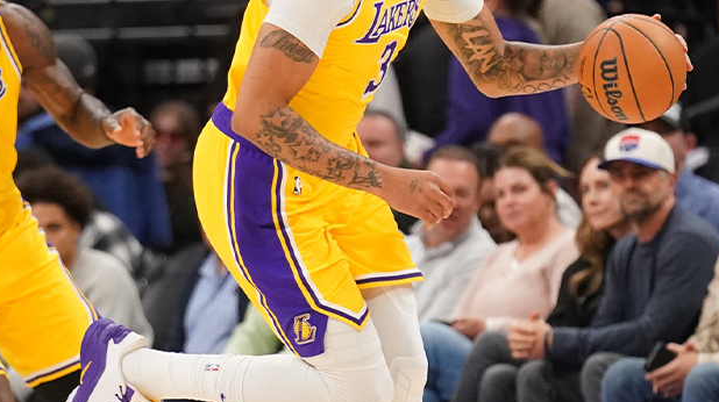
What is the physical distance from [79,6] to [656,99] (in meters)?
11.1

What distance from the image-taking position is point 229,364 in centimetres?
1148

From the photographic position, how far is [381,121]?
1716cm

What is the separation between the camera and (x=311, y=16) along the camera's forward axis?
10.6 m

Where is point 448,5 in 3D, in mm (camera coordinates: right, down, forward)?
(290, -640, 11874)

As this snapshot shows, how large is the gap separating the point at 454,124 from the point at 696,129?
56.4 inches

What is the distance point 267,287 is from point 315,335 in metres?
0.23

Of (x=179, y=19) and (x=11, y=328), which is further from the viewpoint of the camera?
(x=179, y=19)

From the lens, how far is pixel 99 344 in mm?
12275

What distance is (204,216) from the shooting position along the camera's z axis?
11609 millimetres

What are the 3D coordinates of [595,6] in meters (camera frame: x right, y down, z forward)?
(1.22, -1.01, 18.81)

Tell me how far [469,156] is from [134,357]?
15.3ft

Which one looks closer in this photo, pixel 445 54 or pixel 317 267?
pixel 317 267

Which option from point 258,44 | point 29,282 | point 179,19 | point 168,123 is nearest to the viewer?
point 258,44

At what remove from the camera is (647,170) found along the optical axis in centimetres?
1483

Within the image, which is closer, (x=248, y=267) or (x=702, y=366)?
(x=248, y=267)

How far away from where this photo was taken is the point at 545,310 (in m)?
15.8

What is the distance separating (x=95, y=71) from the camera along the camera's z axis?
21043 mm

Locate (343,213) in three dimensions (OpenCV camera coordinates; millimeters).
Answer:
(-49, 38, 11378)

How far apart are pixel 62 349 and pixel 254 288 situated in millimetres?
1649

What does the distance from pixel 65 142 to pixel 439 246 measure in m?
3.13

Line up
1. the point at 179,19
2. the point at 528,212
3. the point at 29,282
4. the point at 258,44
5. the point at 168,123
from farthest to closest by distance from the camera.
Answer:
the point at 179,19, the point at 168,123, the point at 528,212, the point at 29,282, the point at 258,44

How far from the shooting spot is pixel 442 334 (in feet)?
51.6
